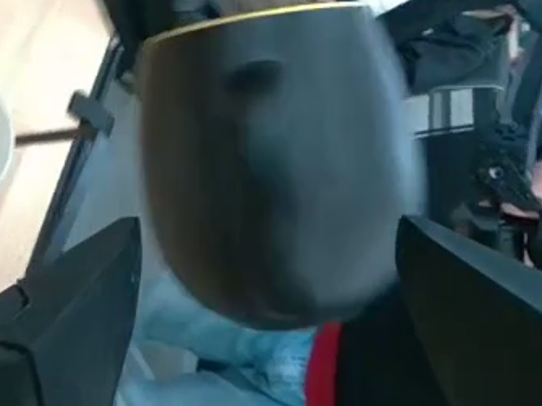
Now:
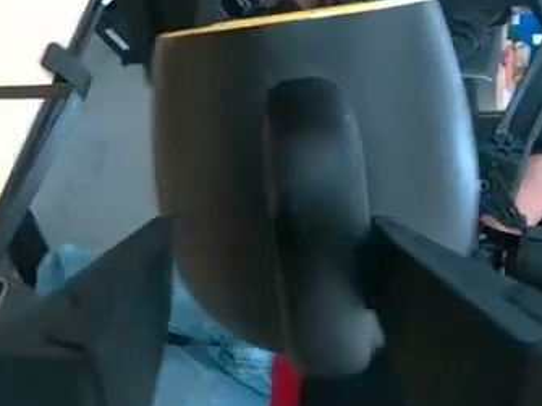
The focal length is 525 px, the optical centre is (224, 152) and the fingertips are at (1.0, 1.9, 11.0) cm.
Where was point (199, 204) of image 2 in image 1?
[179, 195]
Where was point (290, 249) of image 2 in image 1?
[256, 216]
